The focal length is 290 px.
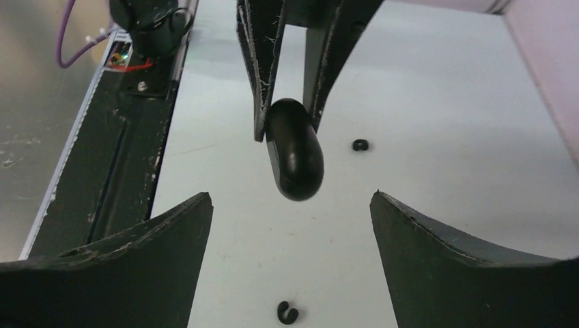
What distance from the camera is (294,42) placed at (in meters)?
0.564

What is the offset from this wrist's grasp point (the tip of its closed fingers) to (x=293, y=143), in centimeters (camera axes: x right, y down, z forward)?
(0.2, -2.8, 0.2)

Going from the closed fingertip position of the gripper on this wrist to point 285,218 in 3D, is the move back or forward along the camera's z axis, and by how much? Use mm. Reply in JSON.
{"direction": "forward", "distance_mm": 256}

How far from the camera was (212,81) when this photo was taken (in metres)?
0.494

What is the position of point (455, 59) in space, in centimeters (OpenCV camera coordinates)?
(34.1, -22.1, 60.7)

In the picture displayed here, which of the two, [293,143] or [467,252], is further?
[293,143]

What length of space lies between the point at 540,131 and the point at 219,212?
0.602 metres

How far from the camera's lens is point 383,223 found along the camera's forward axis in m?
0.130

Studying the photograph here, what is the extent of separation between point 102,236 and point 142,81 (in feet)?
0.803

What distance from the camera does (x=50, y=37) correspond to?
0.489m

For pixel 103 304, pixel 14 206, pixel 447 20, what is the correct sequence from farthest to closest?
pixel 447 20 → pixel 14 206 → pixel 103 304

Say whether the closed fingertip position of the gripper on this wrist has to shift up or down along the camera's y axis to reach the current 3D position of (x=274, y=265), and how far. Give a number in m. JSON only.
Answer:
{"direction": "down", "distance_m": 0.111}

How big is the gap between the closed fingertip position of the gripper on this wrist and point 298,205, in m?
0.270

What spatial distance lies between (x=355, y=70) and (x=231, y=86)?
0.234m

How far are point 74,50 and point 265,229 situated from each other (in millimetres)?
437

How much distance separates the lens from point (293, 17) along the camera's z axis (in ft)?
0.601

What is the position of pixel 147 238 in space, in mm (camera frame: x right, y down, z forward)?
(-43, 22, 87)

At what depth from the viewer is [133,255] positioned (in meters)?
0.077

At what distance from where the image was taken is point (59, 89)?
445 millimetres

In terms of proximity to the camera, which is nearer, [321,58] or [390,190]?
[321,58]

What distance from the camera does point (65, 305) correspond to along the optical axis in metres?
0.056

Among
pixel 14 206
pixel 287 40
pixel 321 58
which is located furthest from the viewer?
pixel 287 40

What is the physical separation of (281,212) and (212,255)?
0.351 feet

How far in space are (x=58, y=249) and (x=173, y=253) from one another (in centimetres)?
34.8

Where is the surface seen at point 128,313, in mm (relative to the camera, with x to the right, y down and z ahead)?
(-42, 38, 74)

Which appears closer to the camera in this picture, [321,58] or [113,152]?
[321,58]

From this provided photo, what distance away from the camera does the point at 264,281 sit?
366mm
